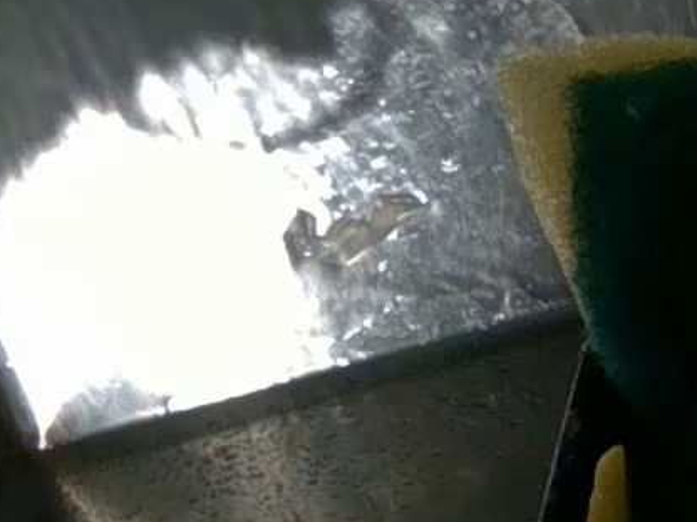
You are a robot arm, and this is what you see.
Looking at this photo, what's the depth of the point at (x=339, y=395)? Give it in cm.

58.9 centimetres

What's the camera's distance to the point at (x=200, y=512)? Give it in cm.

49.3 centimetres

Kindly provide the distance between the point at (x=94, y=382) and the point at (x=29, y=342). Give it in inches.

1.4 inches

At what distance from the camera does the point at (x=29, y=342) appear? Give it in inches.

22.4 inches

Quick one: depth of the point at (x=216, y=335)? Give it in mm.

585 millimetres

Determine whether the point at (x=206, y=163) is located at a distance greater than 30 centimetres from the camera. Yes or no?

yes

